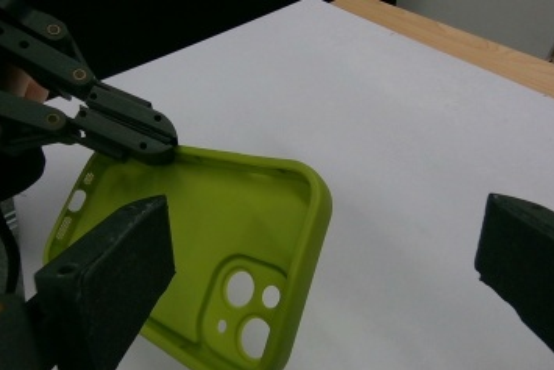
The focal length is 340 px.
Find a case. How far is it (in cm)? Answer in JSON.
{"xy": [220, 241], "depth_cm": 13.4}
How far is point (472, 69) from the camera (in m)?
0.390
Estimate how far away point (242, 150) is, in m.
0.346
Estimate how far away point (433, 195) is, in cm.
28.1
